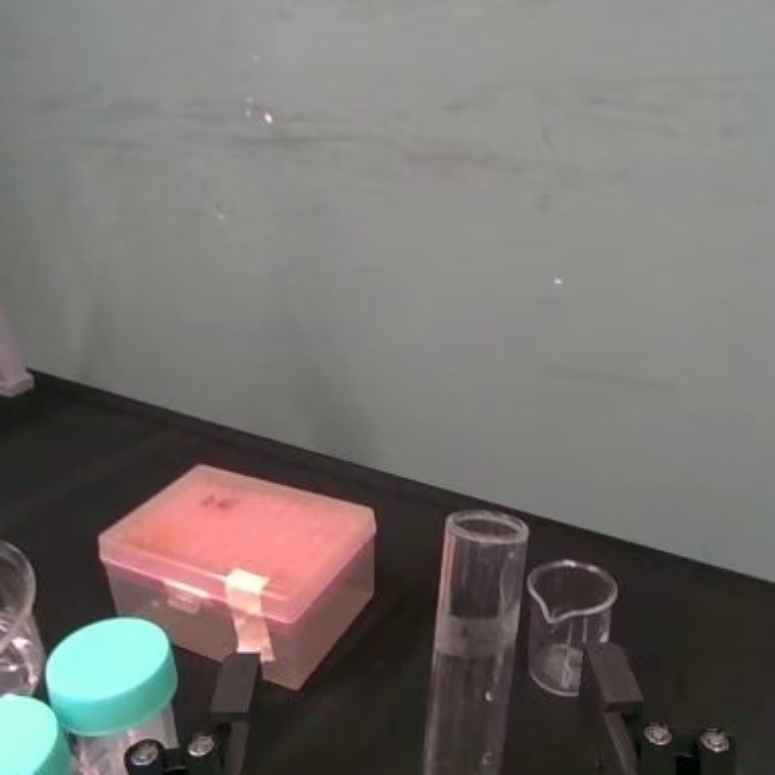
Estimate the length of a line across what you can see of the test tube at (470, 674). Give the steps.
True span: about 1.7 cm
Endpoints: (431, 670), (509, 678)
Span in pixels = sqrt((509 - 431)^2 + (678 - 670)^2) = 78 px
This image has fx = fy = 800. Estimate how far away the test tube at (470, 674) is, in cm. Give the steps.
Distance = focal length * true span / span in pixels = 800 * 1.7 / 78 = 17.4 cm
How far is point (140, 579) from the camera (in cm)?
39.1
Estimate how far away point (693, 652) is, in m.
0.386
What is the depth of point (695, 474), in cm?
73.2
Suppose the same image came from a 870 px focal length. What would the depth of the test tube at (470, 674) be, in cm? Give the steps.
Distance = focal length * true span / span in pixels = 870 * 1.7 / 78 = 19.0 cm
